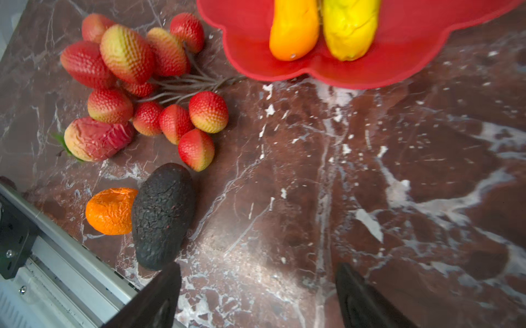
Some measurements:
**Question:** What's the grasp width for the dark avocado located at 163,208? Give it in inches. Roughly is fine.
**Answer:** 2

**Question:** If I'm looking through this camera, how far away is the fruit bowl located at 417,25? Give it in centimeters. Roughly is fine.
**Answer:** 15

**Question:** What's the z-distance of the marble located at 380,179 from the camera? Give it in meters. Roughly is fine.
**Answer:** 0.16

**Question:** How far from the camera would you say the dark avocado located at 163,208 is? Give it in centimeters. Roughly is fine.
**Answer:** 16

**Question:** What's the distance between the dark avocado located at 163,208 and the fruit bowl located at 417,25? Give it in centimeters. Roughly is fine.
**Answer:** 26

